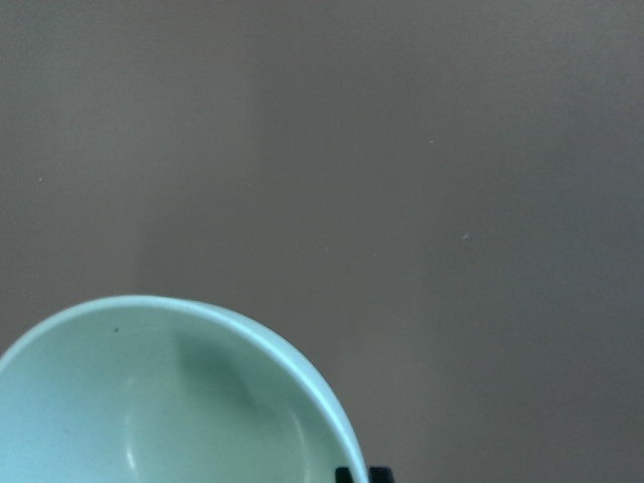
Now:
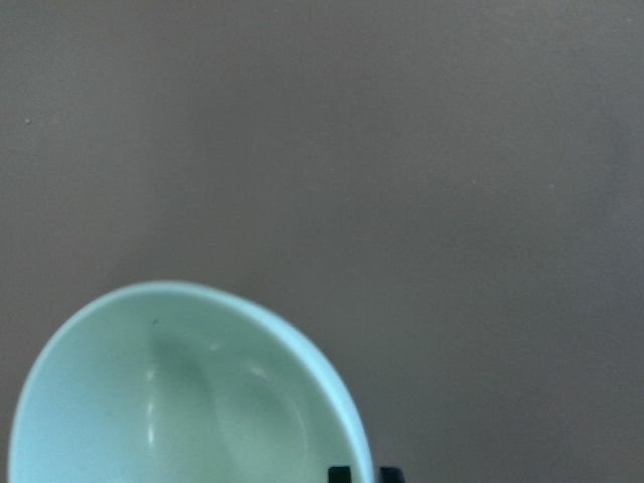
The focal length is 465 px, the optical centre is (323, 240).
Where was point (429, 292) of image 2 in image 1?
[292, 319]
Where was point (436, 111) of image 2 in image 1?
[304, 192]
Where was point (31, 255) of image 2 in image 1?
[37, 275]
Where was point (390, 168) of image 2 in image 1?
[273, 230]
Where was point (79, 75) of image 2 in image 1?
[71, 144]
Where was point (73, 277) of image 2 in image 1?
[65, 293]
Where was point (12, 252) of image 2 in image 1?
[24, 272]
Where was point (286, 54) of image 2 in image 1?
[210, 142]
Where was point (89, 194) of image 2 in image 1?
[76, 234]
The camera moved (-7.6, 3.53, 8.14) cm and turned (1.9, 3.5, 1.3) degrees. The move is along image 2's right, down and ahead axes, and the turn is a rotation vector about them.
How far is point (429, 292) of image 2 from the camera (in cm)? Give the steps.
Same point in image 1: (292, 319)
Lens distortion: small
Without the rotation = (292, 319) rotated by (-1.9, -3.5, -1.3) degrees = (265, 336)
Shift in x = 265 − 429 = -164 px
Pixels from centre = 265 − 323 = -58 px
Depth = (focal length × move right − pixels from centre × move ahead) ÷ shift = (465 × (-7.6) − (-58) × 8.14) ÷ (-164) = (-3534 − (-472.12)) ÷ (-164) = -3061.88 ÷ (-164) = 18.7 cm
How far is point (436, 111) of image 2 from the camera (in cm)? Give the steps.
Same point in image 1: (304, 192)
Lens distortion: small
Without the rotation = (304, 192) rotated by (-1.9, -3.5, -1.3) degrees = (275, 208)
Shift in x = 275 − 436 = -161 px
Pixels from centre = 275 − 323 = -48 px
Depth = (focal length × move right − pixels from centre × move ahead) ÷ shift = (465 × (-7.6) − (-48) × 8.14) ÷ (-161) = (-3534 − (-390.72)) ÷ (-161) = -3143.28 ÷ (-161) = 19.5 cm
